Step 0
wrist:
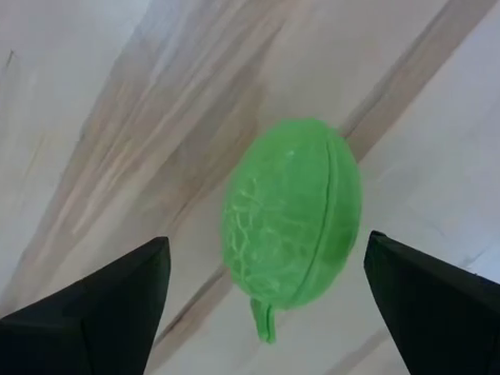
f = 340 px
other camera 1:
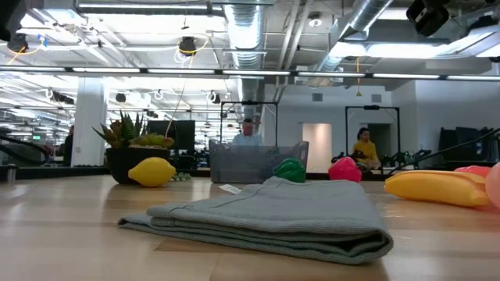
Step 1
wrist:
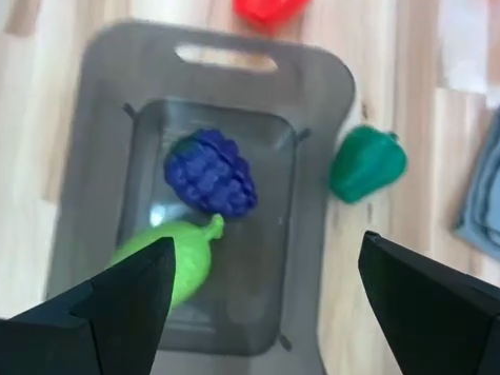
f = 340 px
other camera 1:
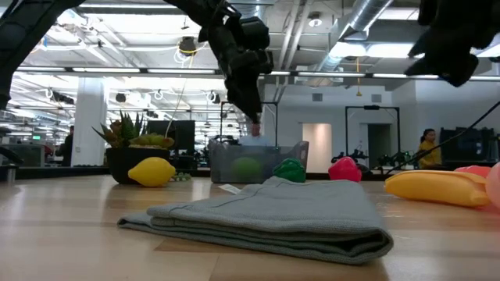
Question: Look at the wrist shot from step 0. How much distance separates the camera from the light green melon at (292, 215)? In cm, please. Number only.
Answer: 10.6

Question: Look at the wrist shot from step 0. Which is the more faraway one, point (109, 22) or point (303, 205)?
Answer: point (109, 22)

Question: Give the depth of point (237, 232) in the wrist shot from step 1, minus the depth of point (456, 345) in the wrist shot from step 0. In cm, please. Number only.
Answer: 17.3

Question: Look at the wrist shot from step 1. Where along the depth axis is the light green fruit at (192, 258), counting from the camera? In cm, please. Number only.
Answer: 19.4

